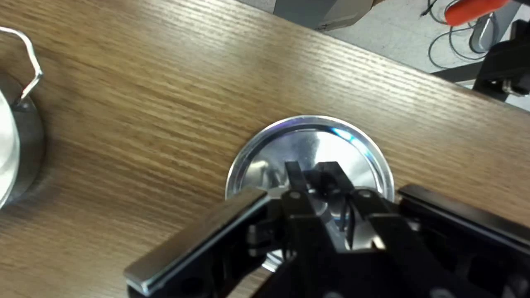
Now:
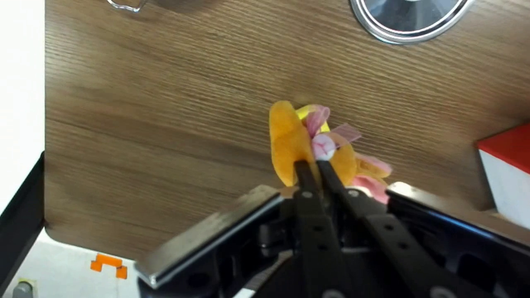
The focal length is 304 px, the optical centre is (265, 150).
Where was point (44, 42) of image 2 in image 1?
out of view
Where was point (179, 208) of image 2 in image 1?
out of view
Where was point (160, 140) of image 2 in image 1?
out of view
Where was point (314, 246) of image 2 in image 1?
on the gripper
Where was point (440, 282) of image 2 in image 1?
on the gripper
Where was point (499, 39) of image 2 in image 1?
hidden
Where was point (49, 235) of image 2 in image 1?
out of view
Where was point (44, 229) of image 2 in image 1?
out of view
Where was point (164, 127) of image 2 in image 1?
out of view
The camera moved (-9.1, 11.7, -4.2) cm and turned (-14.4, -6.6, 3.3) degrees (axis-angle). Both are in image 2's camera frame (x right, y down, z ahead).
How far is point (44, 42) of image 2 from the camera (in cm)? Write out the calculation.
Same point in image 1: out of view, so can't triangulate
Depth by eye ≈ 25.7 cm
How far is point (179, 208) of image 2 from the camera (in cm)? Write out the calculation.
Same point in image 1: out of view, so can't triangulate
Depth by eye ≈ 31.1 cm
